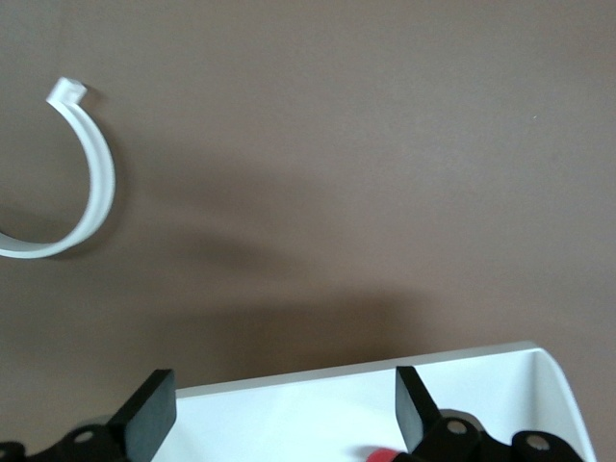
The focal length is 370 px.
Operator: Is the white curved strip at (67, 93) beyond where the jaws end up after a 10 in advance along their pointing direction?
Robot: nope
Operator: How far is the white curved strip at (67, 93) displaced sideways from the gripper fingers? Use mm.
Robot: 198 mm left
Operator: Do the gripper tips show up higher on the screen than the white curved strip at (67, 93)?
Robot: nope
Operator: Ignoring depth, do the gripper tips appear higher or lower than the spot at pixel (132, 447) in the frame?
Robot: higher
